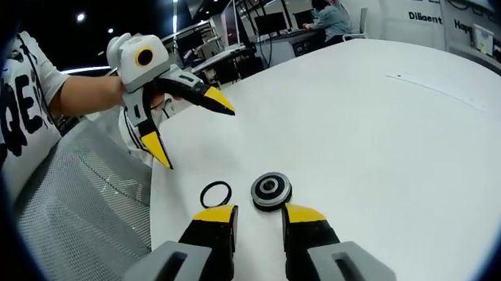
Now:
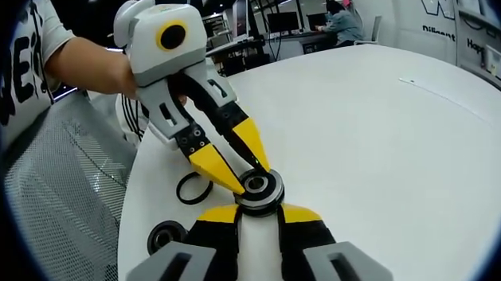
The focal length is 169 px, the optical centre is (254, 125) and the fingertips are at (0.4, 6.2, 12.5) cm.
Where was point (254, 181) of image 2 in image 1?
[267, 183]
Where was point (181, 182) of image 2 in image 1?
[203, 191]
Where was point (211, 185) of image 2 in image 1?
[230, 192]
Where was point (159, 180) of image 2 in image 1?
[181, 191]
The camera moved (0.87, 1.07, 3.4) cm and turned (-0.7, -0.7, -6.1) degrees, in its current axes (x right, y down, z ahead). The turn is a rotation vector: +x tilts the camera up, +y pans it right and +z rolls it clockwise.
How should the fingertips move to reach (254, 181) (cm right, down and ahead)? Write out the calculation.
Same point in image 1: (267, 183)
Lens distortion: small
Corrected for the turn = (267, 183) rotated by (0.7, 0.7, 6.1) degrees = (263, 182)
Shift in x = 263 − 254 = 9 px, too small to triangulate
Estimated depth ≈ 13.1 cm
Right of the camera ≈ 0.0 cm
Down from the camera ≈ 4.5 cm
Offset = (right, down, depth) − fingertips = (0.0, 4.5, 13.1) − (0.4, 6.2, 12.5) = (-0.4, -1.7, 0.6) cm
Between the fingers? maybe
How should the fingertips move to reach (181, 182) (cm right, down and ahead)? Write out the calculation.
Same point in image 1: (203, 191)
Lens distortion: too large to triangulate
Estimated depth ≈ 17.0 cm
Right of the camera ≈ -8.3 cm
Down from the camera ≈ 6.4 cm
Offset = (right, down, depth) − fingertips = (-8.3, 6.4, 17.0) − (0.4, 6.2, 12.5) = (-8.7, 0.2, 4.5) cm
Between the fingers? no
